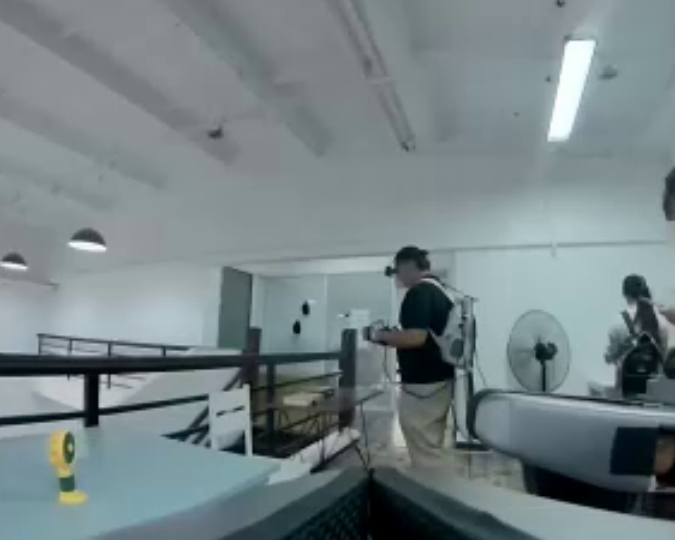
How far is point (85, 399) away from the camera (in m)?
1.287

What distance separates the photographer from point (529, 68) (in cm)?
269.5

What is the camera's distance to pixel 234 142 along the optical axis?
187.30 inches

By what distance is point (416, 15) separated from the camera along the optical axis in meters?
2.404

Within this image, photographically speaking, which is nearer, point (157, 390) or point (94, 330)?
point (157, 390)

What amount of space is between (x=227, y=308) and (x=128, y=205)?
2.670 metres

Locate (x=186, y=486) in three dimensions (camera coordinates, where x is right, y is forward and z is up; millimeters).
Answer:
(-388, 797, -539)

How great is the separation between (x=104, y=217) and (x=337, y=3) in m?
5.816

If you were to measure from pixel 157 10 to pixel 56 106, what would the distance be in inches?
85.01

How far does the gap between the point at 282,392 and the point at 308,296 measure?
3716mm

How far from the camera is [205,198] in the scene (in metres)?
5.525

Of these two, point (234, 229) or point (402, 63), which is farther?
point (234, 229)

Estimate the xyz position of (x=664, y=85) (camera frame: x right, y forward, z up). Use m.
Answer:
(2.830, 2.326, 1.683)

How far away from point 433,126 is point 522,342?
250.9 cm

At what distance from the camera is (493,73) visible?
286.3 cm

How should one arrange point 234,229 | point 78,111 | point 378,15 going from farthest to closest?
point 234,229, point 78,111, point 378,15

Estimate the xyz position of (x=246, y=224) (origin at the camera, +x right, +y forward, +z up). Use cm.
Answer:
(-132.3, 520.5, 66.6)

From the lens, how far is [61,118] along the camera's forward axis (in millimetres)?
3868

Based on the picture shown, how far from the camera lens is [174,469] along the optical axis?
0.906 m

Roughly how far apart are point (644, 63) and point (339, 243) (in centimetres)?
370.1

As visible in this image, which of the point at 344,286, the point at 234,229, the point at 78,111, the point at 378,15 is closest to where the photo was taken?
the point at 378,15

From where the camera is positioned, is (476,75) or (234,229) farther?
(234,229)

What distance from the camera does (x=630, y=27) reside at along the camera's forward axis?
192.4cm
